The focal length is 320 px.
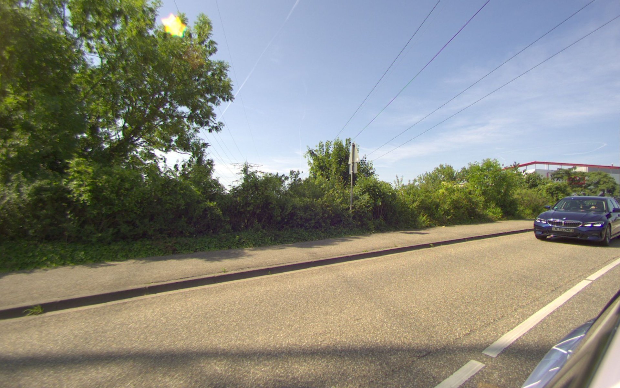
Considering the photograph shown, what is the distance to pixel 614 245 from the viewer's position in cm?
941

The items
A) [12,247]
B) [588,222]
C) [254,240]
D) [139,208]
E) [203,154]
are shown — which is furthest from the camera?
[203,154]

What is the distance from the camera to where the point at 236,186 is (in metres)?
9.04

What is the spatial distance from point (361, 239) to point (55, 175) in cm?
786

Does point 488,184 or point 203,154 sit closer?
point 203,154

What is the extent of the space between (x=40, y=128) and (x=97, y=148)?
157 inches

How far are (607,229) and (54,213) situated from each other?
1387cm

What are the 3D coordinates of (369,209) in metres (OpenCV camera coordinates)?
(2.27, 0.65, 11.44)

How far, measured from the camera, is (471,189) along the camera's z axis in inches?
660

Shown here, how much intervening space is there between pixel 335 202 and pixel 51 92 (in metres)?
8.36

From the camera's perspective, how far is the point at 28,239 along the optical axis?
6203mm

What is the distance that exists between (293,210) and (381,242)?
8.59 feet

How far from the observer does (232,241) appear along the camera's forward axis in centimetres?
788

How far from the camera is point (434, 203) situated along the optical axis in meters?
14.7

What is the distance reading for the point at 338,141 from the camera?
2312cm

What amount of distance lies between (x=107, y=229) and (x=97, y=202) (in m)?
0.70

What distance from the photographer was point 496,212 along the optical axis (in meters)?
17.8

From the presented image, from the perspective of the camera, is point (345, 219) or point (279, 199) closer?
point (279, 199)

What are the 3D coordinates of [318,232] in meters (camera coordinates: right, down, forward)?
(0.39, 1.20, 9.51)

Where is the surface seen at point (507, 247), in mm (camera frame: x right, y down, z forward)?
(5396, 1479, 8598)

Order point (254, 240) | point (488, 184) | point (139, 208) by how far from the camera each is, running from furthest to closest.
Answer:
point (488, 184), point (254, 240), point (139, 208)

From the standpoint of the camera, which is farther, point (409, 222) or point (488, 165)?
point (488, 165)

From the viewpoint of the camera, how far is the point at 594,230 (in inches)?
366
